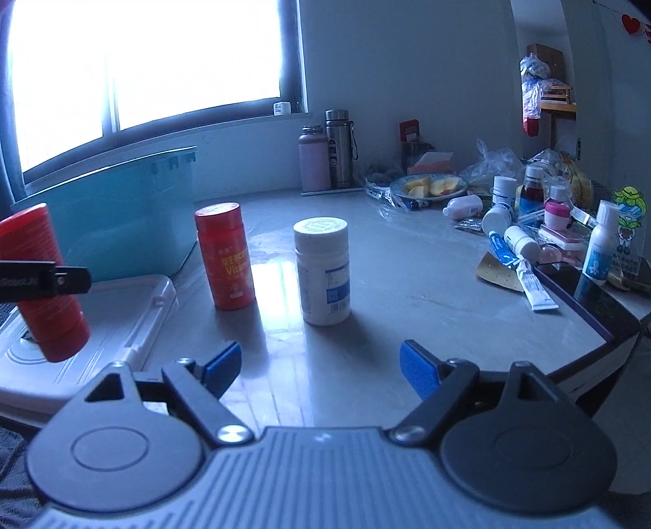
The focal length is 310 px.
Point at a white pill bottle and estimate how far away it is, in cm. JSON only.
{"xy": [323, 270], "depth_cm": 25.8}
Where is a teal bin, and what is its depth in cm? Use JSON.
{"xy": [121, 212], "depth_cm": 33.0}
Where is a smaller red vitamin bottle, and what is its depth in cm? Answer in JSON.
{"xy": [226, 256], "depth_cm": 29.2}
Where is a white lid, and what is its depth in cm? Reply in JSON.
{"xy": [101, 325], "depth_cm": 27.2}
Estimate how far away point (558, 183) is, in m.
0.460
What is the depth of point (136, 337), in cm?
25.3
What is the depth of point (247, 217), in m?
0.658
